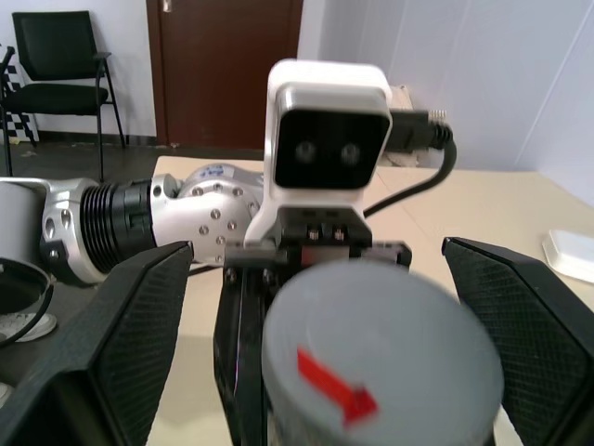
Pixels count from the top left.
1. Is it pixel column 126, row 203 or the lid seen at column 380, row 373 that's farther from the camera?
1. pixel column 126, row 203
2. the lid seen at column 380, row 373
1
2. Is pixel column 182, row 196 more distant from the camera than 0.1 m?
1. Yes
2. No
1
